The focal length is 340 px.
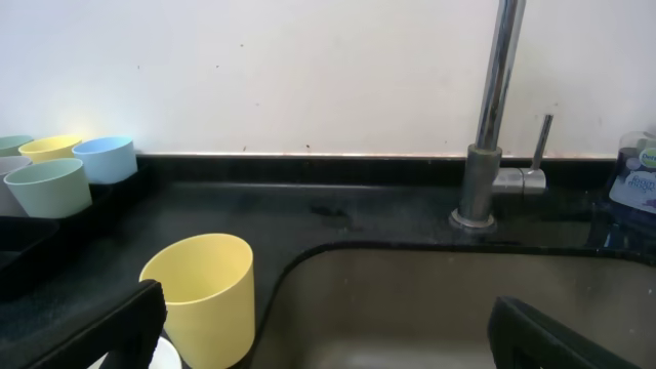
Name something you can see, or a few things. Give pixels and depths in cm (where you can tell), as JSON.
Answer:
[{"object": "yellow cup", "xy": [203, 292]}, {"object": "tap", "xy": [492, 122], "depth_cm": 39.1}]

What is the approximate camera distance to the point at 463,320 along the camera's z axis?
377 millimetres

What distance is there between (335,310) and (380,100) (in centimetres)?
30.1

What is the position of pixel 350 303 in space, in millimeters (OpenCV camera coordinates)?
(25, 132, 384)

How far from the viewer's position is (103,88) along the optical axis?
1.709 feet

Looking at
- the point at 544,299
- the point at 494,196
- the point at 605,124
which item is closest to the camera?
the point at 544,299

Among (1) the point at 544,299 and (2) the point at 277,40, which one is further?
(2) the point at 277,40

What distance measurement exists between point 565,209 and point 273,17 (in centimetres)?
48.3

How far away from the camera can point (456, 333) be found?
37.8 centimetres

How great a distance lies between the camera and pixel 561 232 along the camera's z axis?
413 millimetres

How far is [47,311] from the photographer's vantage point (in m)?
0.315

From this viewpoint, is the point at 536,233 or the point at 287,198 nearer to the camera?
the point at 536,233

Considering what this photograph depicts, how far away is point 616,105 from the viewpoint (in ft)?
1.561

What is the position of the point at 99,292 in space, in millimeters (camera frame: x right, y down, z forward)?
(-228, 104, 331)

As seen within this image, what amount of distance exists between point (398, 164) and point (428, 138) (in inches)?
2.47

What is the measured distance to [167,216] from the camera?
1.485ft

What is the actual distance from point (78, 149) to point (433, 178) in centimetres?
52.9

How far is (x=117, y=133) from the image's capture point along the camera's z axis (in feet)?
1.808
